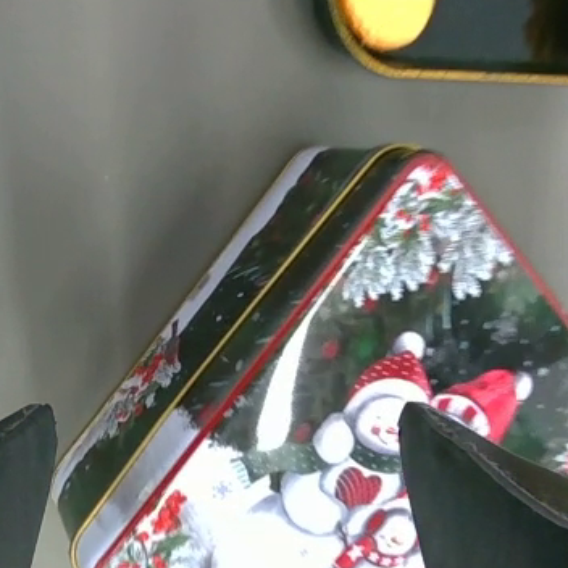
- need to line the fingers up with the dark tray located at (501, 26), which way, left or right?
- right
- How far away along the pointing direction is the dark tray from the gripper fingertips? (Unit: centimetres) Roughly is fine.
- 18 cm
